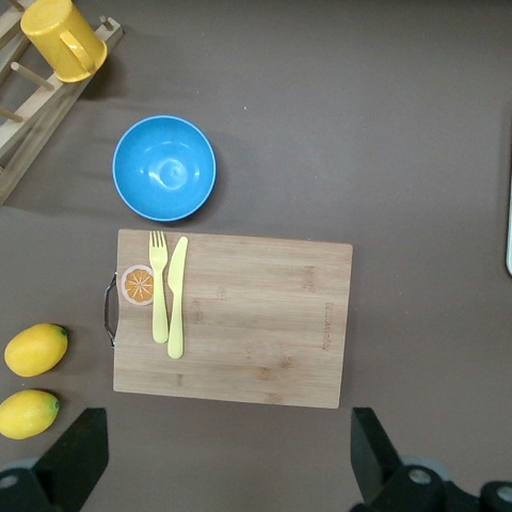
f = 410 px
> camera to the yellow knife located at (175, 274) distance pls
Use centimetres. Return JSON.
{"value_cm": 57.7}
> Are the gripper fingertips closer than 90 centimetres to the wooden cutting board located at (266, 299)? Return JSON.
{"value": true}
> How far do I need to slide sideways to line up with the yellow knife located at (175, 274) in centimetres? Return JSON. Positive means left.
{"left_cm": 10.3}
